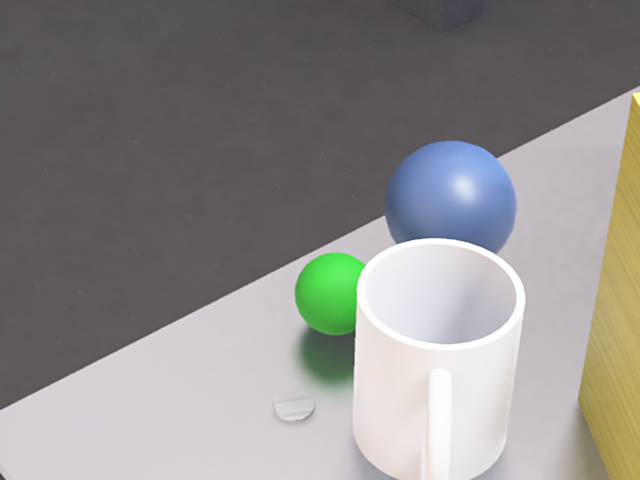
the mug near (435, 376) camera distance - 563mm
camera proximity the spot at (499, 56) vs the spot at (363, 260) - the spot at (363, 260)
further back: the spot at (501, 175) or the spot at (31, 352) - the spot at (31, 352)
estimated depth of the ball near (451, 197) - 678mm
